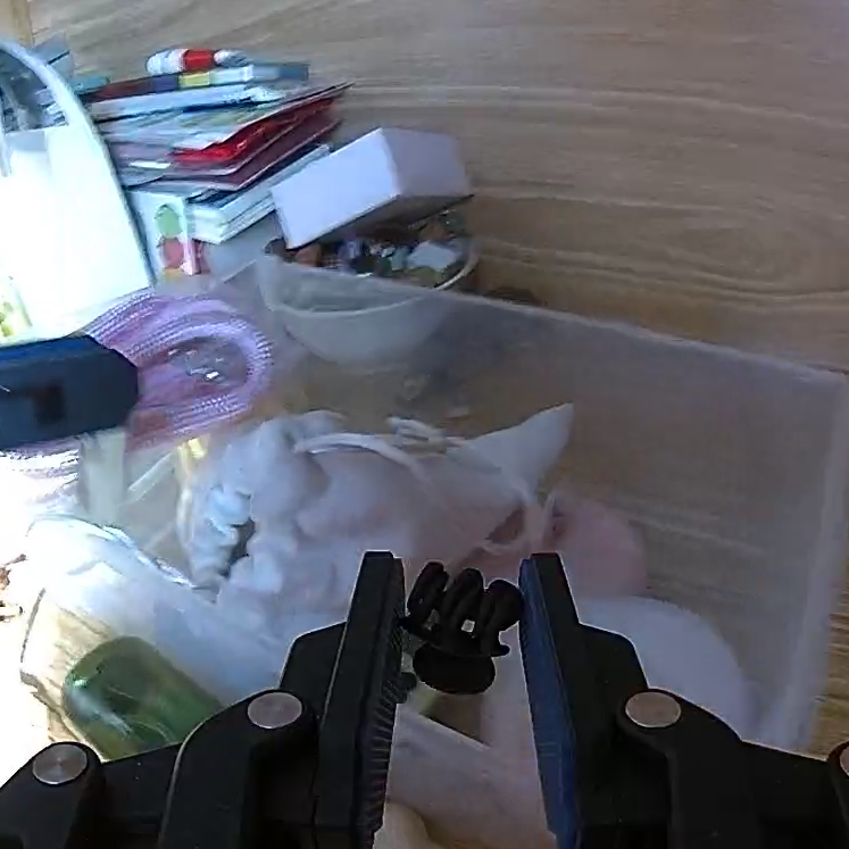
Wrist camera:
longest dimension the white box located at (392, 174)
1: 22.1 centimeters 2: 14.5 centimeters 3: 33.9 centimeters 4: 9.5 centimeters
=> 4
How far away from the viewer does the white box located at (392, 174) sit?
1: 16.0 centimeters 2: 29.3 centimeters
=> 2
